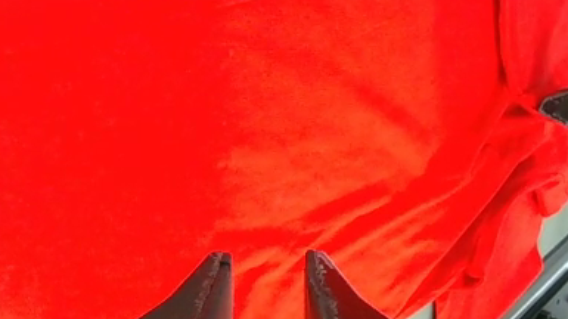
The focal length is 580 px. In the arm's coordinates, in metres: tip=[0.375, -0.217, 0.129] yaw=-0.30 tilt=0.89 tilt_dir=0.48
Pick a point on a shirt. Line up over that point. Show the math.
Shirt: pixel (152, 58)
Spot straight below the gripper: (85, 179)
Gap right in the image ≈ 0.032 m
Gap up in the image ≈ 0.045 m
Image right, in the arm's axes = (cos(yaw), sin(yaw)) = (cos(-0.30), sin(-0.30)) = (0.955, -0.296)
Image up, in the arm's axes = (-sin(yaw), cos(yaw)) = (0.296, 0.955)
Move = gap right × image right + gap up × image up = 0.032 × (0.955, -0.296) + 0.045 × (0.296, 0.955) = (0.044, 0.034) m
Goal = tip + move = (0.375, -0.217) + (0.044, 0.034) = (0.419, -0.183) m
Distance to move = √(0.044² + 0.034²) = 0.056 m
Lined up before moving (within 0.02 m)? 0.056 ≥ 0.02, so no
